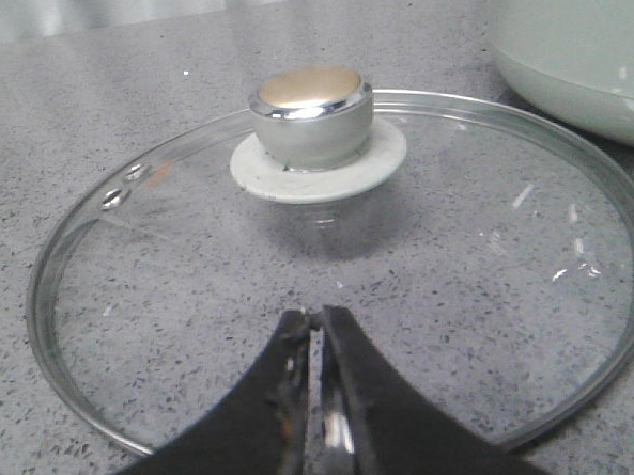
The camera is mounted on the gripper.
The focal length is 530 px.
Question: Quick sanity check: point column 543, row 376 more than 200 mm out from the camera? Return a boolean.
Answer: False

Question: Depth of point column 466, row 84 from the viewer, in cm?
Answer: The camera is 33.5 cm from point column 466, row 84.

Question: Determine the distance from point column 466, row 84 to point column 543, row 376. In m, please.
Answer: They're about 0.228 m apart.

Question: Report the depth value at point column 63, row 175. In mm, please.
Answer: I'd estimate 301 mm.

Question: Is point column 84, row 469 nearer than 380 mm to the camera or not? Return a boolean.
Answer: True

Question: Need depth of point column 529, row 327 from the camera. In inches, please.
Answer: Point column 529, row 327 sits about 6.7 in away.

